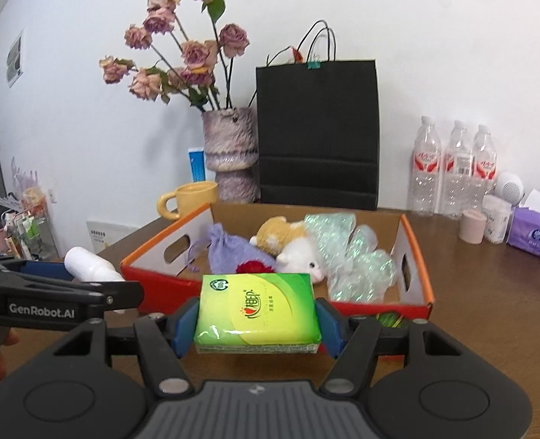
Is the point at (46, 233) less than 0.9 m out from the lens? No
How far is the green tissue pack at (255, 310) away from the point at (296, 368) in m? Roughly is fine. 0.15
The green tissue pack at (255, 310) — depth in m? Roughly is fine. 0.13
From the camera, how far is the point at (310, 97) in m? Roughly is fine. 0.51
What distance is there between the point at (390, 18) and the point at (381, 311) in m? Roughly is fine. 0.63
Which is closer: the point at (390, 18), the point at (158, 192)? point at (390, 18)
